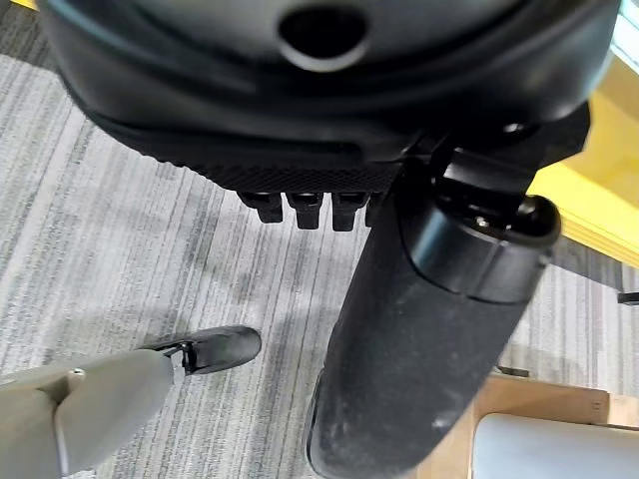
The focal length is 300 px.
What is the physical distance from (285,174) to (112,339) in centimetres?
56.4

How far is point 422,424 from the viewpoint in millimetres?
82

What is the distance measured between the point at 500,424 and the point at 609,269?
2.625 ft

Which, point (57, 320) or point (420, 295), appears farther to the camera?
point (57, 320)

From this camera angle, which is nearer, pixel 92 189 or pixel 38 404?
pixel 38 404

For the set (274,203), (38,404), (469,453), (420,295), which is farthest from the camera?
(469,453)

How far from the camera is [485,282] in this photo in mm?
62

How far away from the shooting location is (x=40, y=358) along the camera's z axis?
45.6 centimetres

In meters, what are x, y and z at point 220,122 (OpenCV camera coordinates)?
(-0.020, -0.022, 0.052)

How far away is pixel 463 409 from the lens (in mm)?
81

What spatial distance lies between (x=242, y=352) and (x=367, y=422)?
1.589 feet

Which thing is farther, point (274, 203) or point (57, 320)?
point (57, 320)

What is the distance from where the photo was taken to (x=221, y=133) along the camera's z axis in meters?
0.055

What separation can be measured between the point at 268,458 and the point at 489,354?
580 millimetres

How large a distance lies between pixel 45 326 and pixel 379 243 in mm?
618

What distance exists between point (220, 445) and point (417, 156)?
59.8 centimetres

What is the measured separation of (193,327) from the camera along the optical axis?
526mm

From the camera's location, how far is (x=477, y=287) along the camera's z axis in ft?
0.206

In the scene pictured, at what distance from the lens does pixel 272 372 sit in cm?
54.9

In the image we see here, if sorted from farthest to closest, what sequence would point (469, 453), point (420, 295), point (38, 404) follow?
point (469, 453) > point (38, 404) > point (420, 295)

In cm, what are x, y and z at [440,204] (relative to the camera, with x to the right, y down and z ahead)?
(2.1, -1.0, 6.0)

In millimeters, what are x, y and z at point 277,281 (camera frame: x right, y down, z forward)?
(-110, 58, 580)

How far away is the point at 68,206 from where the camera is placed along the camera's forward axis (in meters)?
0.507
